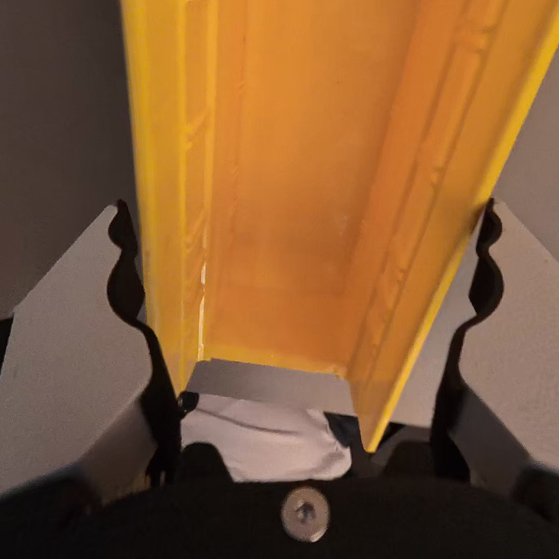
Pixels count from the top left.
(1) Give the depth of pixel [320, 476] relative to the camera.
Solution: 63.8cm
(2) Give the depth of pixel [513, 112] relative to the camera.
Solution: 10.3cm
(3) Give the depth of pixel [174, 281] relative to the camera.
Solution: 17.1cm
(4) Give the depth of pixel [426, 311] relative to the camera.
Solution: 15.5cm
(5) Give the depth of pixel [409, 336] relative to the camera.
Solution: 16.9cm
(6) Give the depth of pixel [78, 40] relative to the camera.
Solution: 26.4cm
